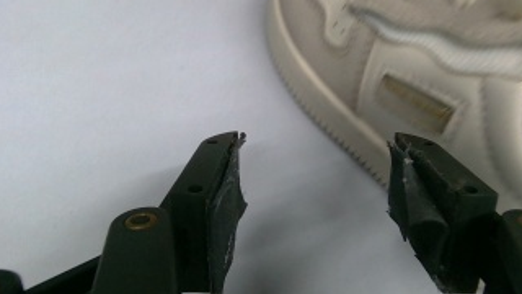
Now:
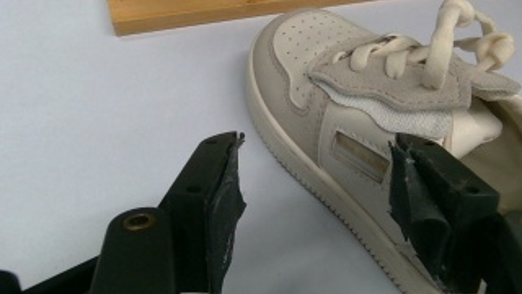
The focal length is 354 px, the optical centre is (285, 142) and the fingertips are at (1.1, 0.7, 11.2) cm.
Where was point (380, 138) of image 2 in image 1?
[443, 80]
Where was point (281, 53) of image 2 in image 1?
out of view
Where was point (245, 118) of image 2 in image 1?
[266, 64]
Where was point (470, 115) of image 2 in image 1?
out of view
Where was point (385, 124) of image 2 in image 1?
[451, 63]
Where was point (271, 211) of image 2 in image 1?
[289, 173]
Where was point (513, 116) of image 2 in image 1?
out of view
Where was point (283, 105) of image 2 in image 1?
[316, 45]
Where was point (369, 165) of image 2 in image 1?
[425, 114]
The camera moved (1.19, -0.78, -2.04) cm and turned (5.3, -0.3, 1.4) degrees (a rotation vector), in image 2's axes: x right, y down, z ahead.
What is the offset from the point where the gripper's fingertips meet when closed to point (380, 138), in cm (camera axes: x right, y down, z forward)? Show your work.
Match in image 1: (443, 80)
Lens distortion: small
Without the rotation = (443, 80) rotated by (-5.3, 0.3, -1.4) degrees = (442, 109)
Parallax in x = 442 - 380 = 62 px
Pixels from centre = 442 - 285 = 157 px
Depth = (focal length * move right - pixels from centre * move ahead) / parallax = (354 * 1.19 - 157 * (-2.04)) / 62 = (421.26 - (-320.28)) / 62 = 741.54 / 62 = 12.0 cm
Right of the camera = (x - centre x) * depth / focal length = (380 - 285) * 12.0 / 354 = 3.2 cm
Down from the camera = (y - centre y) * depth / focal length = (138 - 142) * 12.0 / 354 = -0.1 cm
Offset = (right, down, depth) - fingertips = (3.2, -0.1, 12.0) - (1.1, 0.7, 11.2) = (2.1, -0.8, 0.8) cm
Between the fingers? maybe
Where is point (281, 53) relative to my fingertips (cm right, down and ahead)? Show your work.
Match in image 1: out of view, so can't triangulate
Depth ≈ 15.7 cm
Right of the camera = (x - centre x) * depth / focal length = (281 - 285) * 15.7 / 354 = -0.2 cm
Down from the camera = (y - centre y) * depth / focal length = (53 - 142) * 15.7 / 354 = -3.9 cm
Offset = (right, down, depth) - fingertips = (-0.2, -3.9, 15.7) - (1.1, 0.7, 11.2) = (-1.3, -4.6, 4.5) cm
Between the fingers? no
